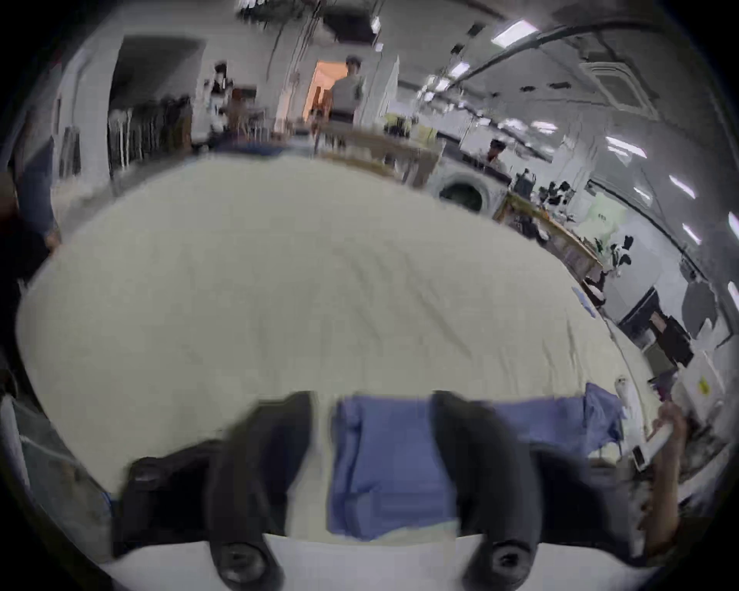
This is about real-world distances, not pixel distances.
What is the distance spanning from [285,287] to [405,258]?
0.251 meters

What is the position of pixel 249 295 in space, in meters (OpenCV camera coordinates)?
(-0.154, -0.001, 0.253)

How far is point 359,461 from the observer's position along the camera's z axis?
0.569ft

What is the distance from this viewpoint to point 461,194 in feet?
4.681

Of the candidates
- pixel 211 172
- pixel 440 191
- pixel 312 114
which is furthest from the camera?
pixel 312 114

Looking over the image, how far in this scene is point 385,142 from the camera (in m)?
1.268

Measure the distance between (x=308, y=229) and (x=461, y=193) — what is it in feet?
4.713

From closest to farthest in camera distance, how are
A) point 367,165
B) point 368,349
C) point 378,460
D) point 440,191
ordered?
point 378,460, point 368,349, point 440,191, point 367,165

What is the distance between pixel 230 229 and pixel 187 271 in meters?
0.122

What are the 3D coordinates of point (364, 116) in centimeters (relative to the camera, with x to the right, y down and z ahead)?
(-14.8, -479.8, 457.4)

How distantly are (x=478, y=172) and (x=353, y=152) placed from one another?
1084mm

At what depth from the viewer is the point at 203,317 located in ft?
0.684

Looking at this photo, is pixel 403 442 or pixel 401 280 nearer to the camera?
pixel 403 442

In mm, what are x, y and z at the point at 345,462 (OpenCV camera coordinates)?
(-23, 159, 170)

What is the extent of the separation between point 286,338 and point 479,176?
161.5cm

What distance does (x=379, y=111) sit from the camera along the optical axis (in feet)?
15.221

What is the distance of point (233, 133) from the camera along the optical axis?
2333mm

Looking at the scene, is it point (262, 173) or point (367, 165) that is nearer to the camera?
point (262, 173)

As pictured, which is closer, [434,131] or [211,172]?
[211,172]

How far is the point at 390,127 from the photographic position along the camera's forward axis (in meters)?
2.196

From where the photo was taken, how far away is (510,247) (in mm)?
790

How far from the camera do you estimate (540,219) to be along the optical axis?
1412mm

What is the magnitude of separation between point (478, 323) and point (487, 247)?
0.424 meters
